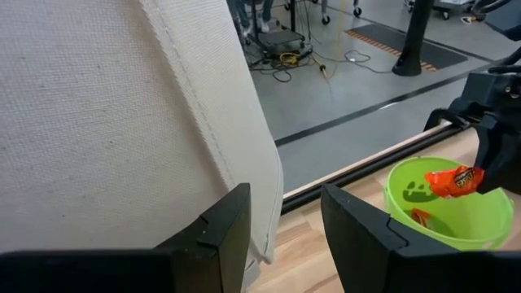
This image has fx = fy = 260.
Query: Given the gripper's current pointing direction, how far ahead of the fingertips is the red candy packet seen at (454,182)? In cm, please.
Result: 18.1 cm
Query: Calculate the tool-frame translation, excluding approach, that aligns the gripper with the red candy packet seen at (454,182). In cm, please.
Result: right 21.6 cm, down 8.8 cm
